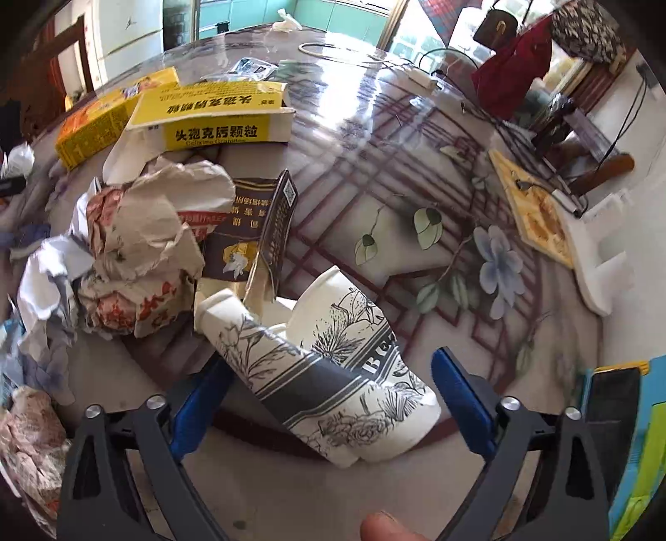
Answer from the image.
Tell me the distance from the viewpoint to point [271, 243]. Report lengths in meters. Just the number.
0.111

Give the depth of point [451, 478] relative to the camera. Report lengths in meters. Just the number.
0.110

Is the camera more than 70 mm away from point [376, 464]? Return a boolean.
true

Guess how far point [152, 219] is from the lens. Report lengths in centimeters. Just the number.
7.5

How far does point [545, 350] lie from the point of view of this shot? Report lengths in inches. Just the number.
6.5

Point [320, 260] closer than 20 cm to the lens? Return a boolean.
true

